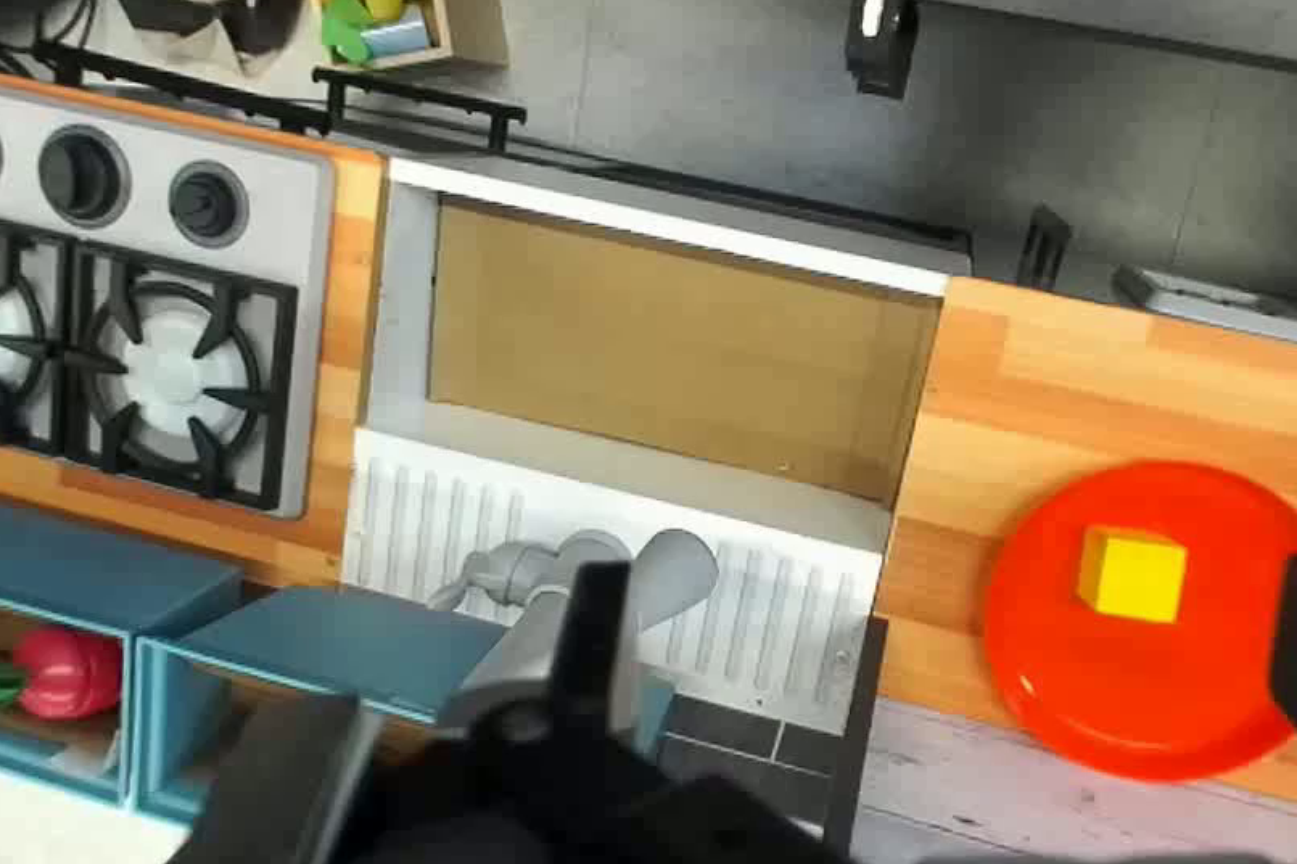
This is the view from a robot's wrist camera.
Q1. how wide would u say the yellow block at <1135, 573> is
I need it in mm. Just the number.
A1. 53

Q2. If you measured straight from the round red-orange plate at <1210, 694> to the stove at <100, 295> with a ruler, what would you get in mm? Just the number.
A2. 697

